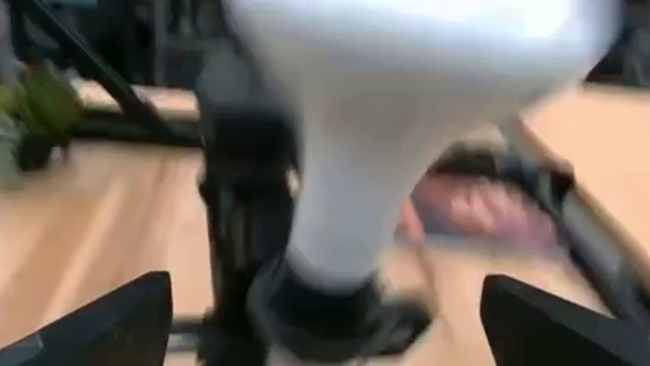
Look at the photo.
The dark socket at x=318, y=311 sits 193 mm from the camera.
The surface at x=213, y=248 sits 280 mm from the camera.
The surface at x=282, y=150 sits 271 mm from the camera.
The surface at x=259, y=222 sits 265 mm from the camera.
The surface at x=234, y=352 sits 268 mm from the camera.
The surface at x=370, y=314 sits 198 mm from the camera.
